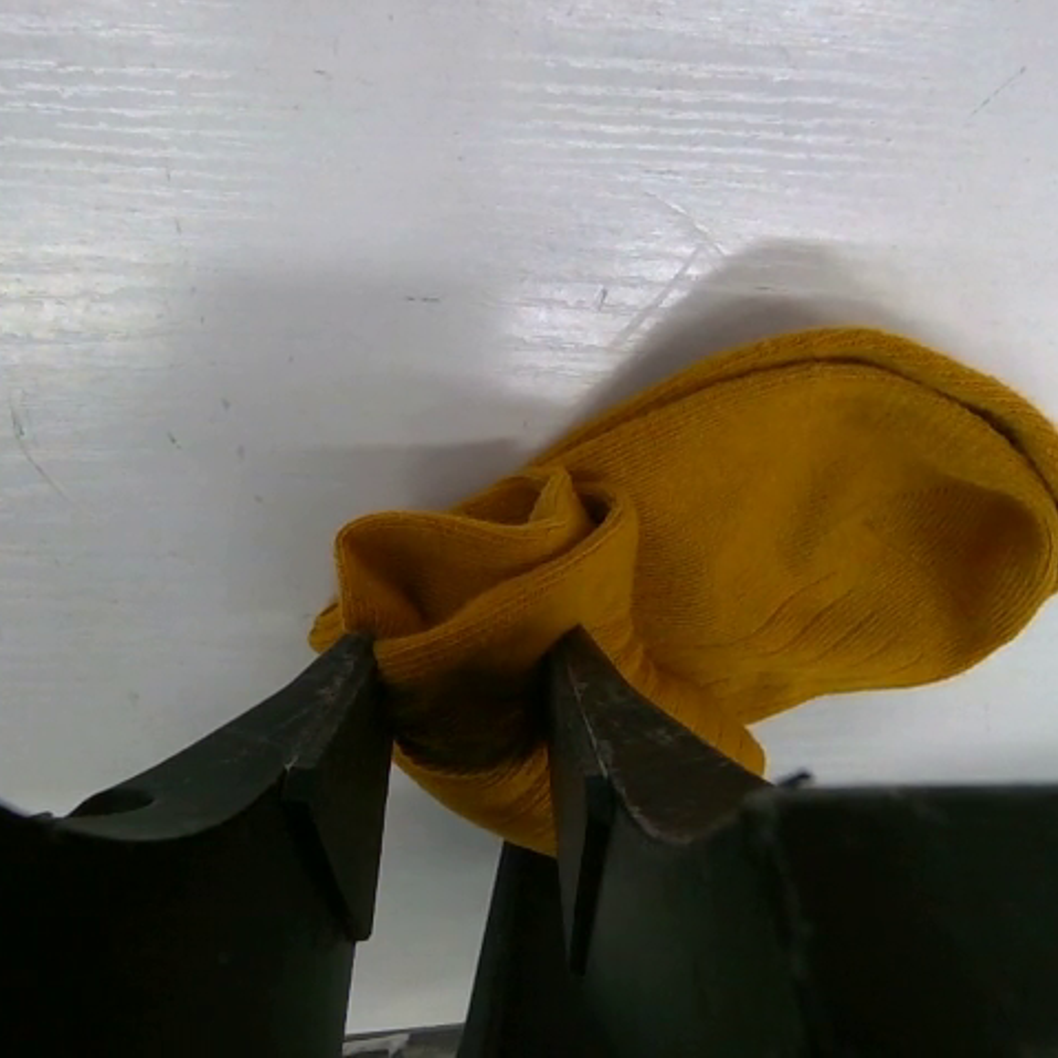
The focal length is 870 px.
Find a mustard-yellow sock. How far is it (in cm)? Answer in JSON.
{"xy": [829, 511], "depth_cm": 14.8}
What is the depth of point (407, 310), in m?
0.128
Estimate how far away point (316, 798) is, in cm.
9.4
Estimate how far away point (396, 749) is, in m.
0.143
